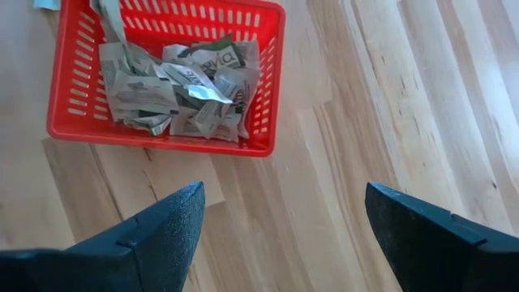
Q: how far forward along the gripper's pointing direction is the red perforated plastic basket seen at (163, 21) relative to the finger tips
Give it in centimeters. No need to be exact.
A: Around 14 centimeters forward.
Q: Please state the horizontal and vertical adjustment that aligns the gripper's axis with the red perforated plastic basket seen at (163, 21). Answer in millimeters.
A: Move the gripper 93 millimeters to the left and 76 millimeters up.
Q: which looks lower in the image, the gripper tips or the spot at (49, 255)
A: In the image, the spot at (49, 255) appears lower than the gripper tips.
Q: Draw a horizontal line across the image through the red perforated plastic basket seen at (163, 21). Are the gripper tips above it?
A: No.
